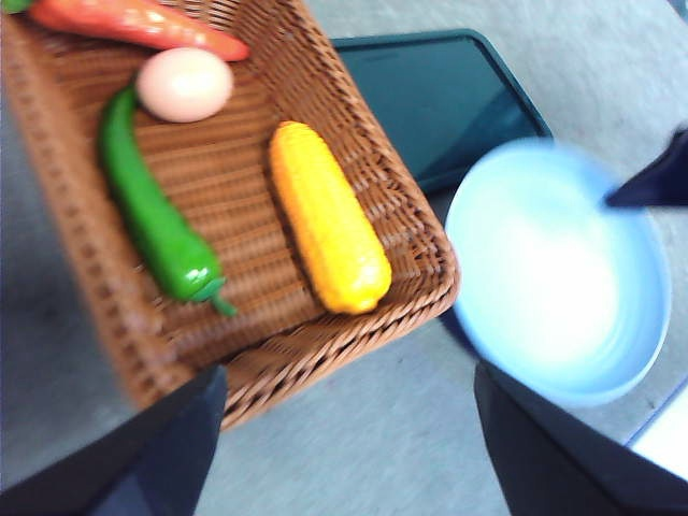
how far left or right do the fingers have to go to be in line with the green pepper seen at (155, 214)
Use meters. -> 0.106 m left
Looking at the gripper, is the carrot seen at (140, 20) off to its left or its right? -> left
How far must the end effector move forward until its tips are level with the green pepper seen at (155, 214)? Use meters. -> around 0.148 m
Left or right: where is the corn seen at (327, 214) relative to the jaws? -> left
Ignoring left-right and up-down, how far ahead of the fingers along the tool axis is the carrot seen at (140, 20)? Use meters. -> around 0.230 m
From the wrist camera, does the egg seen at (186, 84) show up left or right of the gripper? -> left
